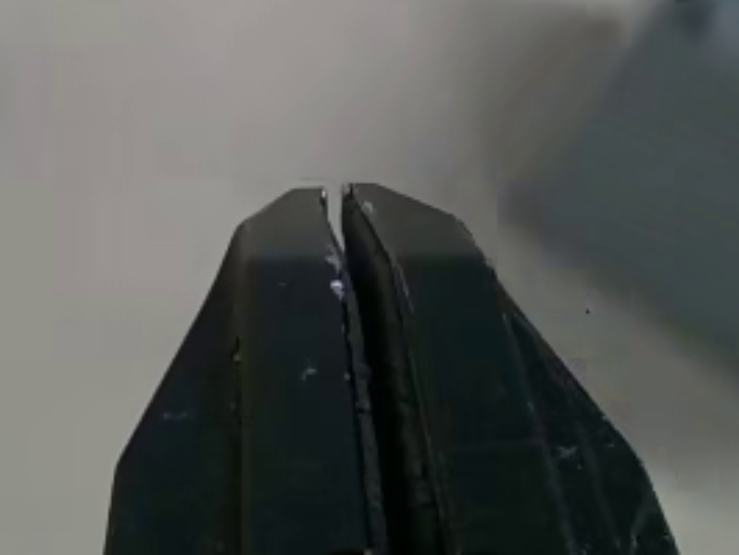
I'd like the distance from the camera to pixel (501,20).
8.9 in
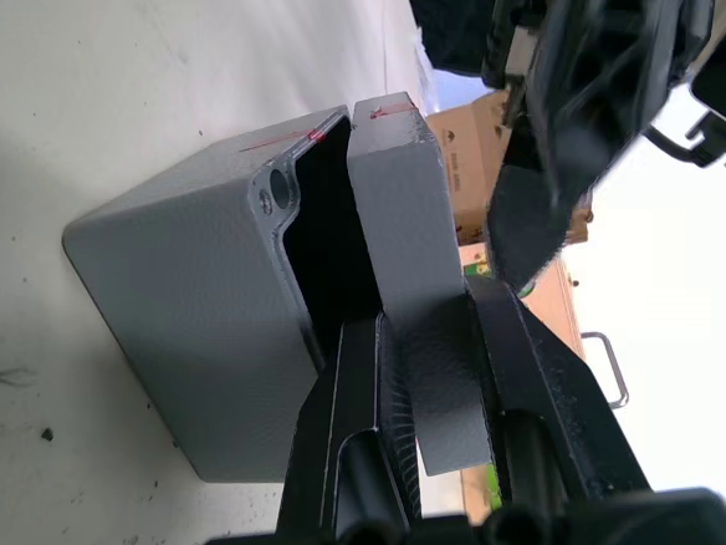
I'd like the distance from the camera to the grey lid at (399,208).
3.3 in
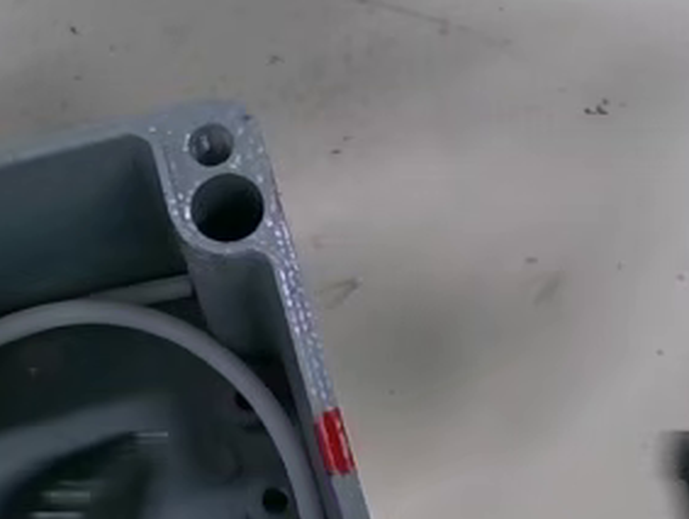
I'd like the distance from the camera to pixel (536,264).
5.5 in
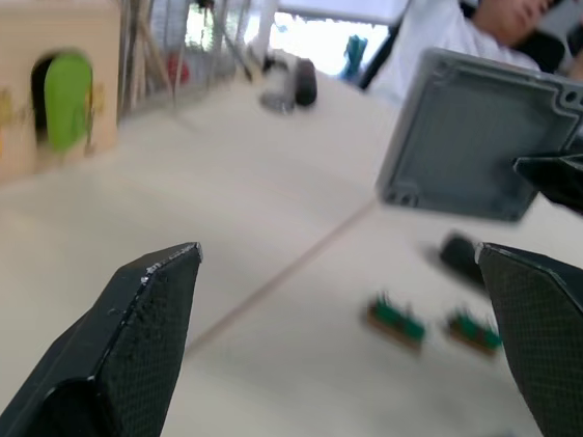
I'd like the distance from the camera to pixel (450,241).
15.8 in
